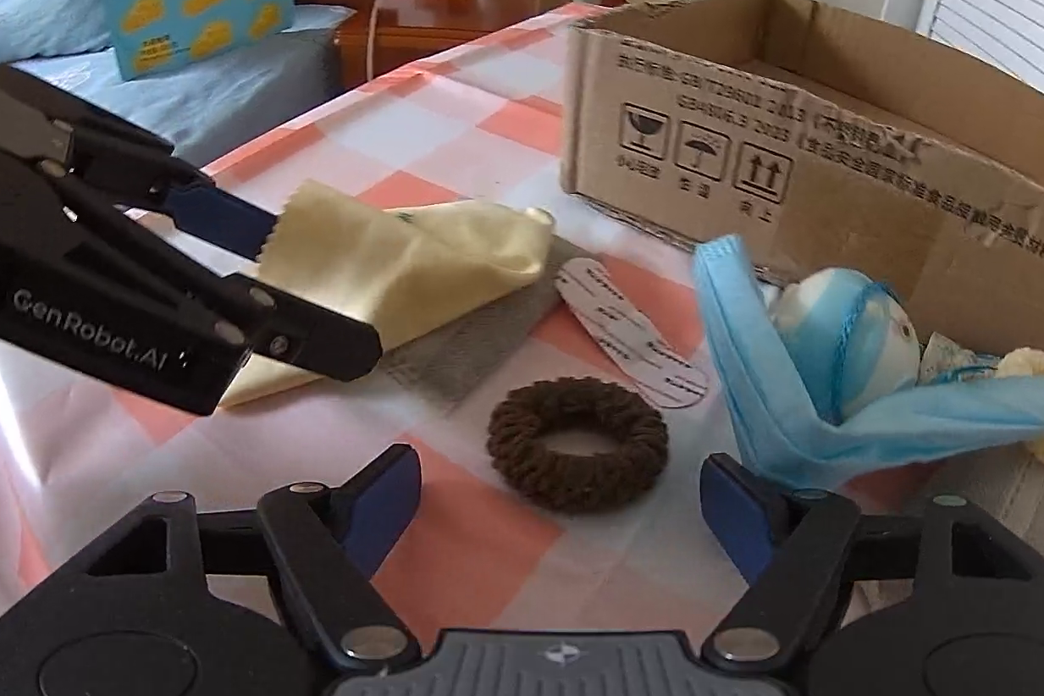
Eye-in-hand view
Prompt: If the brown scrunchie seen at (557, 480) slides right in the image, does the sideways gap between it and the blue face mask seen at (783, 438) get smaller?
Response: Yes.

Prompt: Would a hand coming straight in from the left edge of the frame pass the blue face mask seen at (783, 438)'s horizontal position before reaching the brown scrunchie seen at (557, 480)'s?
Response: No.

